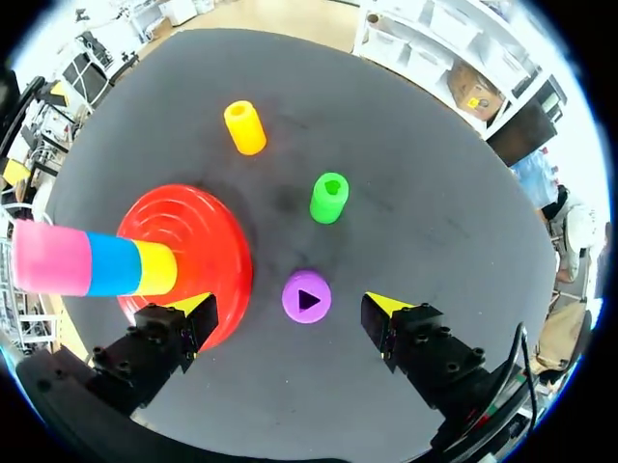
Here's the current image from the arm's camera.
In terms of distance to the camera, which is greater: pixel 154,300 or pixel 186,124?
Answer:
Pixel 186,124.
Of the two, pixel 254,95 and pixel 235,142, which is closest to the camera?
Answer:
Pixel 235,142.
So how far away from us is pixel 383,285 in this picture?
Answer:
6.5 in.
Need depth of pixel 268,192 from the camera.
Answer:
7.4 in.
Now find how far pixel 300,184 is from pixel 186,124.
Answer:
6.9 in.
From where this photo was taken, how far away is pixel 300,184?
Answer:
7.4 in.
